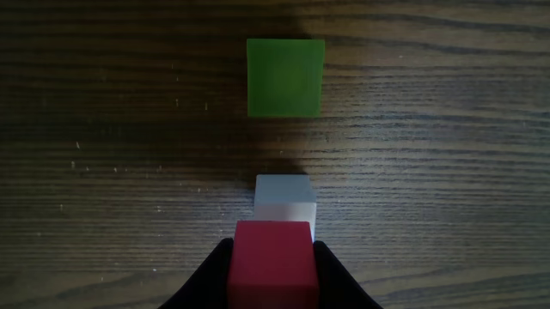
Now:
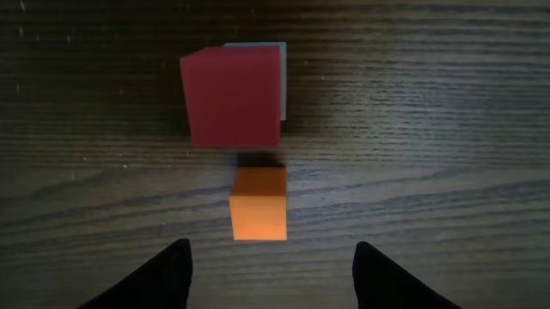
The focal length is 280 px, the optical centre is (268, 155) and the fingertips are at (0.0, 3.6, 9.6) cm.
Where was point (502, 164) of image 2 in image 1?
[489, 263]
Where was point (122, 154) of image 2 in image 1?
[153, 260]
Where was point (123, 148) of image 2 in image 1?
[154, 255]
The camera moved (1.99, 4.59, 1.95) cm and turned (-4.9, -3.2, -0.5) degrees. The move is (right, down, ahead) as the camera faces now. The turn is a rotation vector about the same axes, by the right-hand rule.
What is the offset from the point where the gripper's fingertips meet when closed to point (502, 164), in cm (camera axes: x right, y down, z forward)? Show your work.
In image 1: (489, 263)
Lens distortion: small
With the camera's turn undone = (489, 263) rotated by (4.9, 3.2, 0.5) degrees = (507, 243)
Disparity in y = 243 - 164 = 79 px
Pixels from centre = 243 - 155 = 88 px
Depth = (focal length × move down - pixels from centre × move ahead) / disparity = (280 × 4.59 - 88 × 1.95) / 79 = (1285.2 - 171.6) / 79 = 1113.6 / 79 = 14.1 cm
Right of the camera = (x - centre x) × depth / focal length = (502 - 268) × 14.1 / 280 = 11.8 cm
Down from the camera = (y - centre y) × depth / focal length = (164 - 155) × 14.1 / 280 = 0.5 cm
From the fingertips = (right, down, depth) - fingertips = (11.8, 0.5, 14.1) - (0.0, 3.6, 9.6) = (11.8, -3.1, 4.5) cm
Between the fingers? no
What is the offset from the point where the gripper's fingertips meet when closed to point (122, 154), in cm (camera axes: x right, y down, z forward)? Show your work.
In image 1: (153, 260)
Lens distortion: small
With the camera's turn undone = (153, 260) rotated by (4.9, 3.2, 0.5) degrees = (173, 231)
Disparity in y = 231 - 154 = 77 px
Pixels from centre = 231 - 155 = 76 px
Depth = (focal length × move down - pixels from centre × move ahead) / disparity = (280 × 4.59 - 76 × 1.95) / 77 = (1285.2 - 148.2) / 77 = 1137 / 77 = 14.8 cm
Right of the camera = (x - centre x) × depth / focal length = (122 - 268) × 14.8 / 280 = -7.7 cm
Down from the camera = (y - centre y) × depth / focal length = (154 - 155) × 14.8 / 280 = -0.1 cm
From the fingertips = (right, down, depth) - fingertips = (-7.7, -0.1, 14.8) - (0.0, 3.6, 9.6) = (-7.7, -3.7, 5.2) cm
Between the fingers? no
